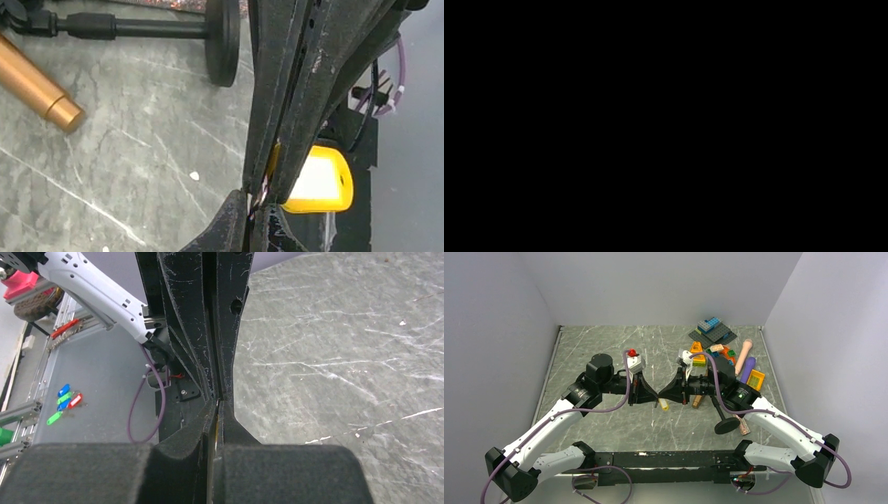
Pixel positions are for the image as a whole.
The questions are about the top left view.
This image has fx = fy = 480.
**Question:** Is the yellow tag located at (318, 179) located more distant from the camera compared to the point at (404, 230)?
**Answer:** no

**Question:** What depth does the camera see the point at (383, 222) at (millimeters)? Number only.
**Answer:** 493

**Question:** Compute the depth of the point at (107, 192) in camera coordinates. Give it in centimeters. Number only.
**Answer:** 43.0

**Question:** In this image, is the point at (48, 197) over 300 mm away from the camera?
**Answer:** yes

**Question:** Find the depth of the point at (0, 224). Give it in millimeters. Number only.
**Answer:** 394

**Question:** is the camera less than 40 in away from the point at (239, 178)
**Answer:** yes

